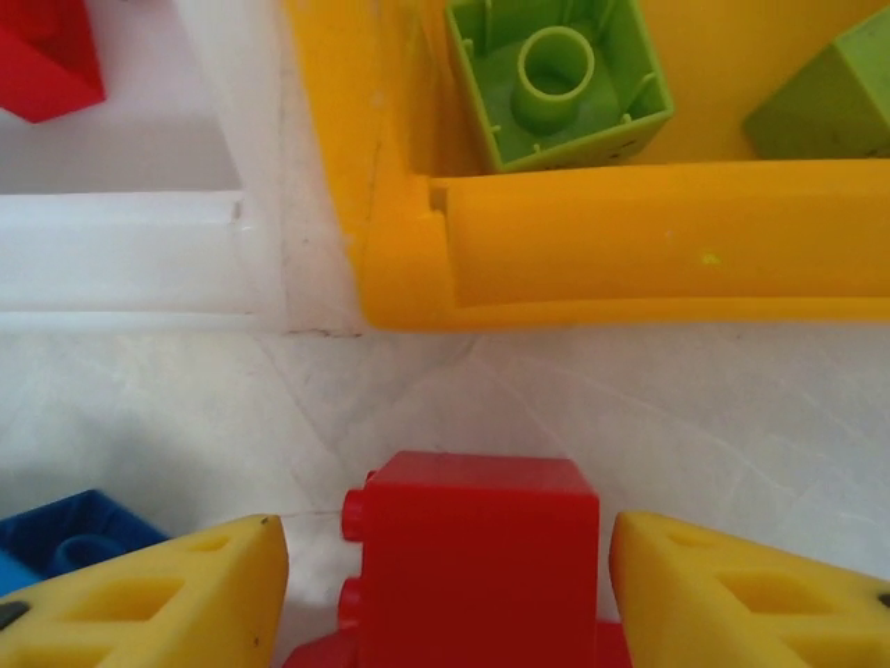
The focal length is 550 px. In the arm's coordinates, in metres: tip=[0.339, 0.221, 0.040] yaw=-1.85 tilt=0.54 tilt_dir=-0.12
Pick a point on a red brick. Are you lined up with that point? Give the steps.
Red brick: pixel (474, 537)
Going straight down, the gripper lands at: (447, 542)
Gap right in the picture: about 0.005 m
Gap up in the picture: about 0.002 m
Picture right, in the arm's axes = (cos(yaw), sin(yaw)) = (cos(-1.85), sin(-1.85)) = (-0.276, -0.961)
Picture up, in the arm's axes = (-sin(yaw), cos(yaw)) = (0.961, -0.276)
Move = gap right * picture right + gap up * picture up = 0.005 * (-0.276, -0.961) + 0.002 * (0.961, -0.276) = (0.001, -0.005) m
Target = tip + move = (0.339, 0.221) + (0.001, -0.005) = (0.340, 0.216) m
Length of the move = sqrt(0.001^2 + (-0.005)^2) = 0.005 m
Lined up (within 0.02 m)? 0.005 < 0.02, so yes
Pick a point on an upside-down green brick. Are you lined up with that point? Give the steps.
Upside-down green brick: pixel (556, 77)
Going straight down, the gripper lands at: (447, 542)
Gap right in the picture: about 0.021 m
Gap up in the picture: about 0.085 m
Picture right, in the arm's axes = (cos(yaw), sin(yaw)) = (cos(-1.85), sin(-1.85)) = (-0.276, -0.961)
Picture up, in the arm's axes = (-sin(yaw), cos(yaw)) = (0.961, -0.276)
Move = gap right * picture right + gap up * picture up = 0.021 * (-0.276, -0.961) + 0.085 * (0.961, -0.276) = (0.076, -0.044) m
Target = tip + move = (0.339, 0.221) + (0.076, -0.044) = (0.415, 0.177) m
Length of the move = sqrt(0.076^2 + (-0.044)^2) = 0.088 m
Lined up (within 0.02 m)? 0.088 >= 0.02, so no
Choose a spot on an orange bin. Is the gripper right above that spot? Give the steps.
Orange bin: pixel (625, 237)
Going straight down, the gripper lands at: (447, 542)
Gap right in the picture: about 0.027 m
Gap up in the picture: about 0.047 m
Picture right, in the arm's axes = (cos(yaw), sin(yaw)) = (cos(-1.85), sin(-1.85)) = (-0.276, -0.961)
Picture up, in the arm's axes = (-sin(yaw), cos(yaw)) = (0.961, -0.276)
Move = gap right * picture right + gap up * picture up = 0.027 * (-0.276, -0.961) + 0.047 * (0.961, -0.276) = (0.038, -0.039) m
Target = tip + move = (0.339, 0.221) + (0.038, -0.039) = (0.377, 0.182) m
Length of the move = sqrt(0.038^2 + (-0.039)^2) = 0.054 m
Lined up (within 0.02 m)? 0.054 >= 0.02, so no
